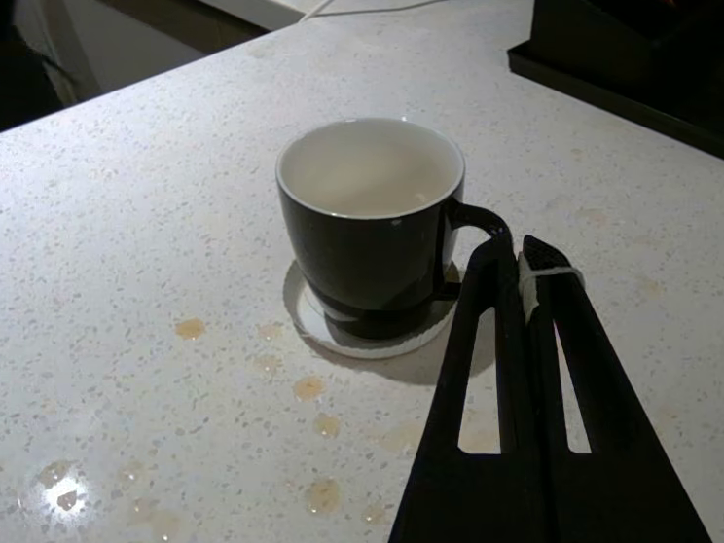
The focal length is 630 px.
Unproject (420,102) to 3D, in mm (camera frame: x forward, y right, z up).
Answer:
(552, 53, 146)

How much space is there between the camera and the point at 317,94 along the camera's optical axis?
56.8 centimetres

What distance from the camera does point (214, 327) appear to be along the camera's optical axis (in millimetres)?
375

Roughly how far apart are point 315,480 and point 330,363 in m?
0.069

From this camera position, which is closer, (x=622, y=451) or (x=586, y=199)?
(x=622, y=451)

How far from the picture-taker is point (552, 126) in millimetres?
518

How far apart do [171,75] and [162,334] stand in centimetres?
31.5

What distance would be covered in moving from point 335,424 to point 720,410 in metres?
0.203

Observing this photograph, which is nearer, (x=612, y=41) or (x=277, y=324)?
(x=277, y=324)

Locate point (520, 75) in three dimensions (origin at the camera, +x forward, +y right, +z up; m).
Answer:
(0.581, 0.149, 0.183)

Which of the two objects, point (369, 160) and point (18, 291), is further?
point (18, 291)

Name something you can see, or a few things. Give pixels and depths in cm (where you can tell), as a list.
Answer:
- thin whitish thread (555, 272)
- small white coaster (325, 331): 36.4 cm

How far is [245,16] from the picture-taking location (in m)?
0.786

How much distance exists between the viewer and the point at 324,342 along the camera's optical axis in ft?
1.161

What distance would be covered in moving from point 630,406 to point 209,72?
22.85 inches

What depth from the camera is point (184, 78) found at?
597 millimetres

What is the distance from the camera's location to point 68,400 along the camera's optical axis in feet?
1.127

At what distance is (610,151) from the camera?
48.8 cm
